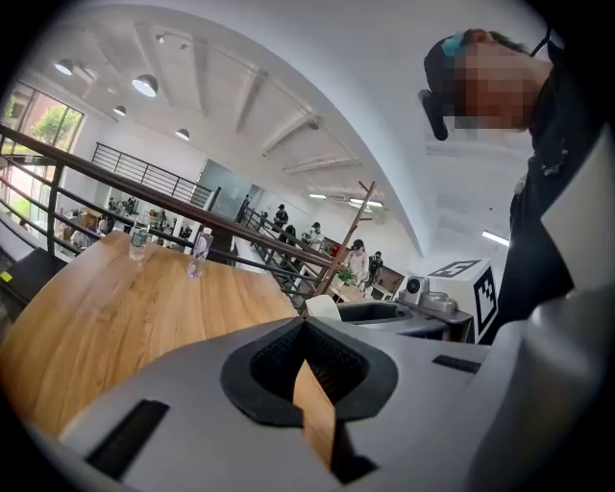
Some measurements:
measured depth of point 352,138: 1069 millimetres
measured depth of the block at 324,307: 113 millimetres
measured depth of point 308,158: 4179 millimetres
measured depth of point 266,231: 3621 millimetres
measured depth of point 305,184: 5645 millimetres
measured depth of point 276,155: 4844 millimetres
